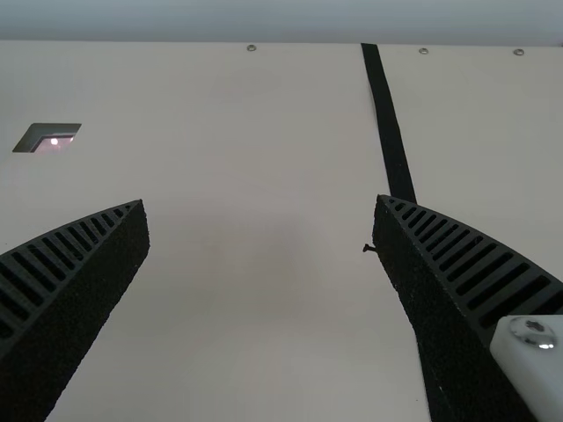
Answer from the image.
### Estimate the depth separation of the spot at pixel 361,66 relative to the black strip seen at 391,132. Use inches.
3.3 inches

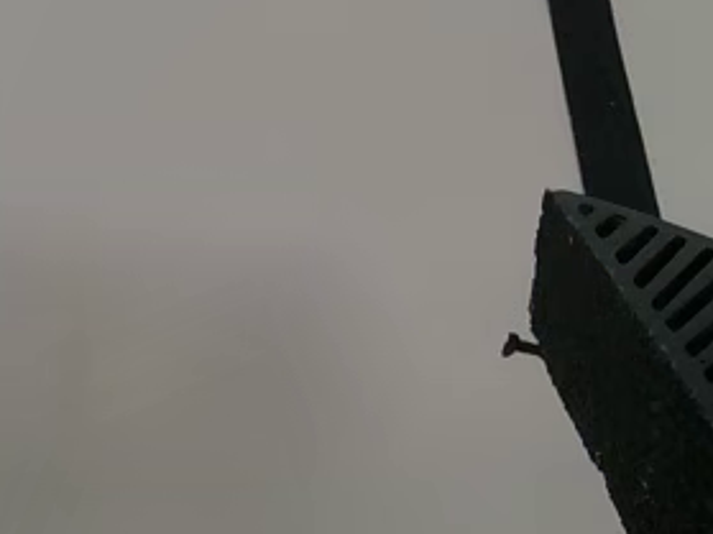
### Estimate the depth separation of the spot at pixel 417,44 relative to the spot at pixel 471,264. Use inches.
2.3 inches

